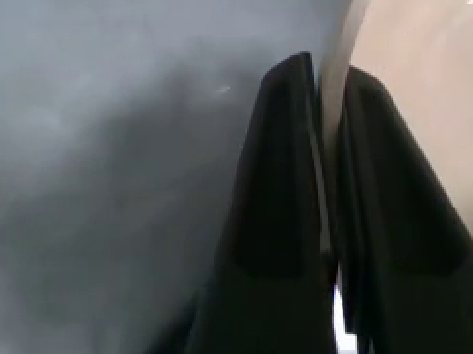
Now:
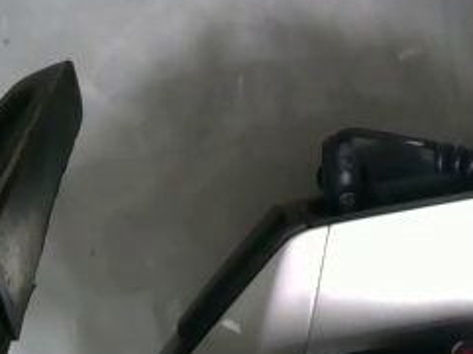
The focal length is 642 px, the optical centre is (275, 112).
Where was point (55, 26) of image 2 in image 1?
[25, 58]
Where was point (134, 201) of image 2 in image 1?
[88, 235]
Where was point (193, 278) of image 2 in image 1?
[141, 313]
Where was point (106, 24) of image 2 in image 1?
[77, 60]
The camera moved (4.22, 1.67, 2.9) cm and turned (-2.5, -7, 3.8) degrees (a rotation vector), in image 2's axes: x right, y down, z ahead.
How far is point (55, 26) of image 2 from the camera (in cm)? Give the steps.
Same point in image 1: (25, 58)
Lens distortion: small
Without the rotation = (25, 58) rotated by (2.5, 7, -3.8) degrees = (107, 46)
Parallax in x = 107 - 55 = 52 px
Pixels from centre = 107 - 275 = -168 px
Depth = (focal length * move right - pixels from centre * move ahead) / parallax = (642 * 4.22 - (-168) * 2.9) / 52 = (2709.24 - (-487.2)) / 52 = 3196.44 / 52 = 61.5 cm
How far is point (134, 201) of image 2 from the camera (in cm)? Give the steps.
Same point in image 1: (88, 235)
Lens distortion: small
Without the rotation = (88, 235) rotated by (2.5, 7, -3.8) degrees = (179, 212)
Parallax in x = 179 - 134 = 45 px
Pixels from centre = 179 - 275 = -96 px
Depth = (focal length * move right - pixels from centre * move ahead) / parallax = (642 * 4.22 - (-96) * 2.9) / 45 = (2709.24 - (-278.4)) / 45 = 2987.64 / 45 = 66.4 cm
